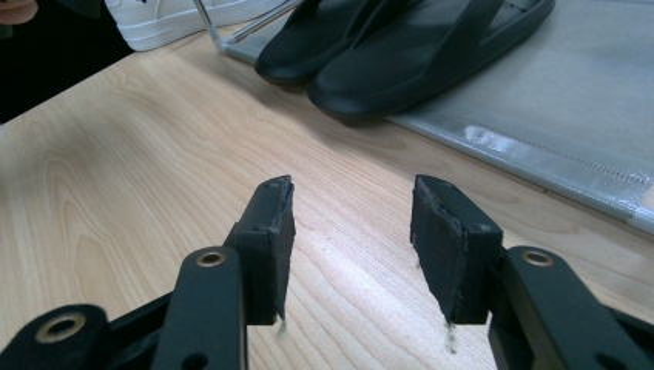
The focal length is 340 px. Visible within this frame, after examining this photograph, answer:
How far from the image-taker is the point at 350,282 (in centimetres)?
19.1

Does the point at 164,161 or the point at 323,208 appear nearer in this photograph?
the point at 323,208

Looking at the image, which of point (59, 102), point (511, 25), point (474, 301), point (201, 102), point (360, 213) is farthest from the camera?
point (59, 102)

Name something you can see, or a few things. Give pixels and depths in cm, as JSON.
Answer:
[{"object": "slippers", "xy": [401, 47], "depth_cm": 27.1}]

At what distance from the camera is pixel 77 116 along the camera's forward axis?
1.352ft

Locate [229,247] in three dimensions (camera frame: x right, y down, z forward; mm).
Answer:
(-21, 14, 74)

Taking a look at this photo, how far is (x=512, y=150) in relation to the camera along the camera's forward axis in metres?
0.219

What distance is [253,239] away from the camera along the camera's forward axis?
0.073 metres

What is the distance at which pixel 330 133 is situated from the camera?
0.281m

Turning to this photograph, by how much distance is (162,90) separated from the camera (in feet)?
1.326

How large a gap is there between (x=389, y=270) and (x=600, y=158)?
145 mm

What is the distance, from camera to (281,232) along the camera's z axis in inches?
3.06

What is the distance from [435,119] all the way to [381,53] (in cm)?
7.2

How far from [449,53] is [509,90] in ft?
0.188

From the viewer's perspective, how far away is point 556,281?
63 millimetres

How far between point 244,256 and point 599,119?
0.835 feet

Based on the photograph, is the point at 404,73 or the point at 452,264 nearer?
the point at 452,264

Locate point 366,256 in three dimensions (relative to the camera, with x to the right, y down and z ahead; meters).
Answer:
(0.024, 0.042, 0.199)
